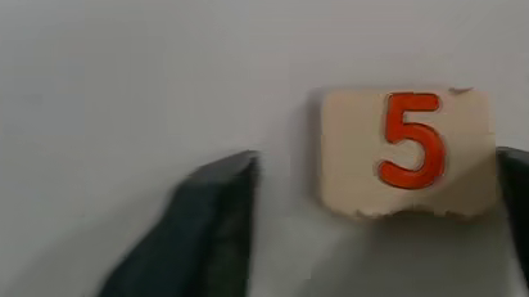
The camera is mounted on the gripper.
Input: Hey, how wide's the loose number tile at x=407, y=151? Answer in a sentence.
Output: The width across the loose number tile at x=407, y=151 works out to 25 millimeters.
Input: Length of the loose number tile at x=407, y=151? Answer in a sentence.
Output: The span of the loose number tile at x=407, y=151 along its longest direction is 36 millimeters.
